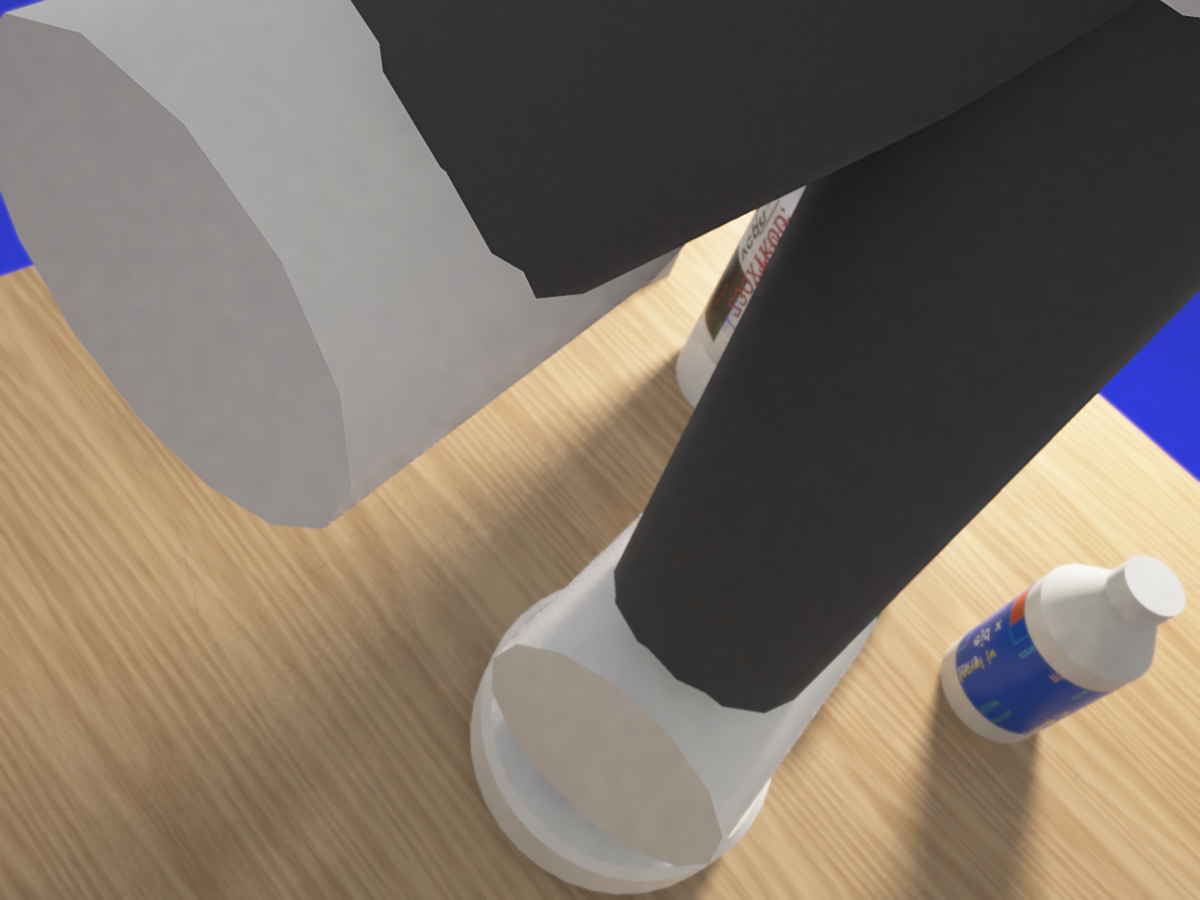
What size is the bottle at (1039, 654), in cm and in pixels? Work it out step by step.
Actual size ≈ 13.2 cm
Edges: (950, 703), (1177, 580)
Size in pixels = √((1177 − 950)² + (703 − 580)²) = 258 px
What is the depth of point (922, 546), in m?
0.257
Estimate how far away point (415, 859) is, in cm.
42.7
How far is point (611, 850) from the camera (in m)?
0.416
